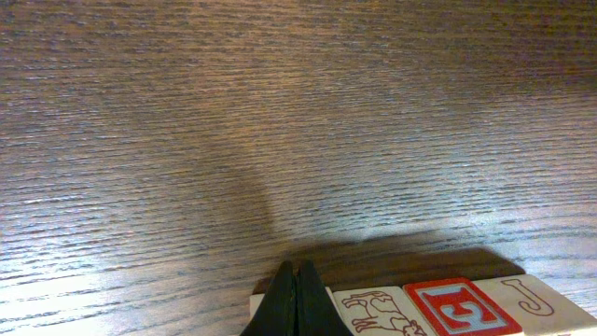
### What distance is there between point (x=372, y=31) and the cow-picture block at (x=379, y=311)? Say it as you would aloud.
ten centimetres

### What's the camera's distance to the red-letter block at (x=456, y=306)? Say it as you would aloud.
eleven centimetres

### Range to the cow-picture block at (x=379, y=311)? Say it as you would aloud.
eleven centimetres

